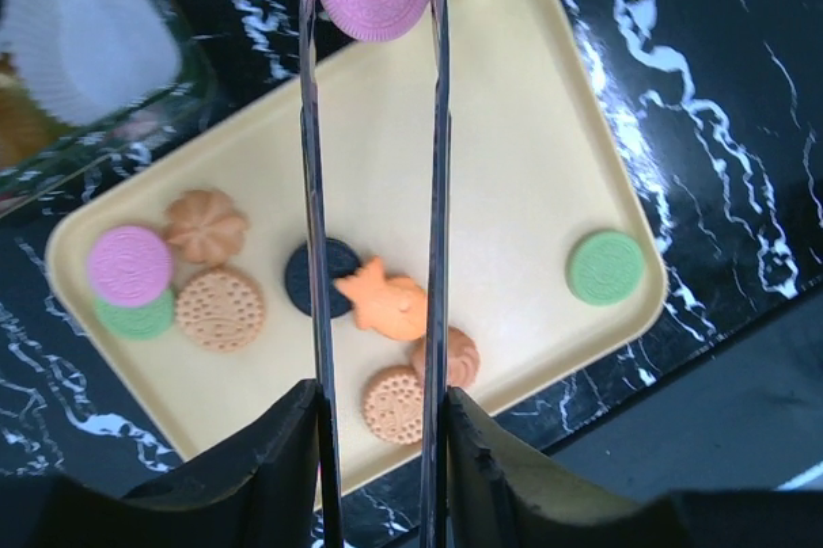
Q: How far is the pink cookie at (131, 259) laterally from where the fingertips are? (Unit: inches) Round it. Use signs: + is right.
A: -5
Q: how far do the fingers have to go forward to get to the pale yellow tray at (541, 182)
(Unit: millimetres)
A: 178
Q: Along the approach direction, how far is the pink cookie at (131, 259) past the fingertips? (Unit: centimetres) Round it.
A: 13
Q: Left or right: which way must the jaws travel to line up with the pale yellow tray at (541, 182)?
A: right
